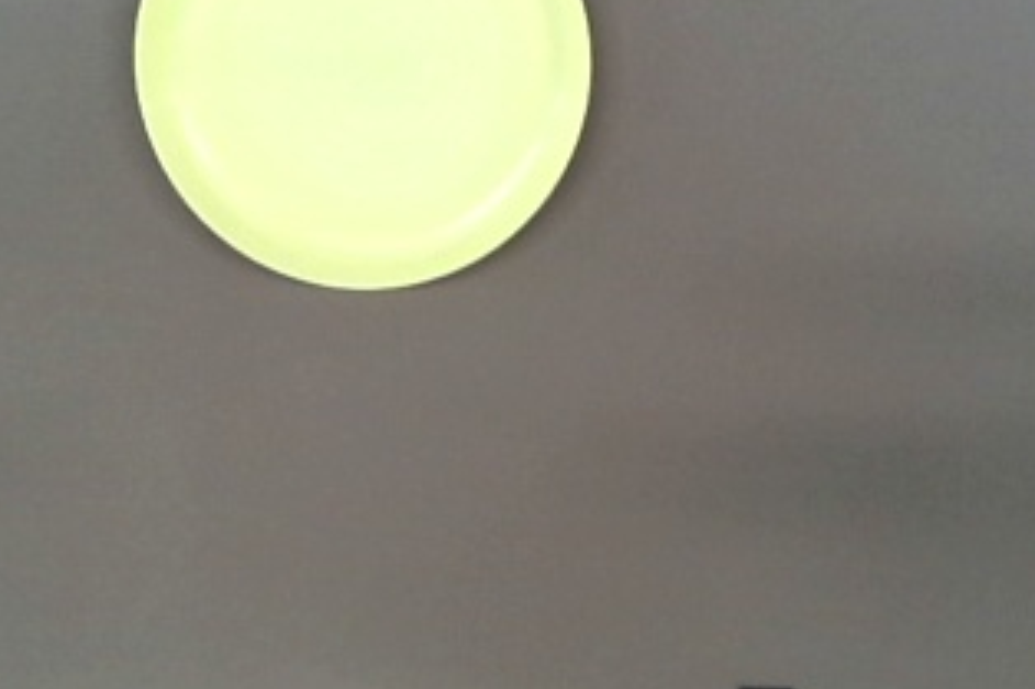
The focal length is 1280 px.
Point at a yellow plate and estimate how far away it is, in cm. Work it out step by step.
Position in the image: (364, 67)
Edge pixels: (136, 59), (588, 59)
Size in the image = 588 - 136 = 452 px
Real size ≈ 18.3 cm
Distance = focal length × real size / size in the image = 1280 × 18.3 / 452 = 51.8 cm
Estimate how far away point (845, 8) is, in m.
0.521
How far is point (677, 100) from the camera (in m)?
0.530
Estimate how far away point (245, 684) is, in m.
0.594
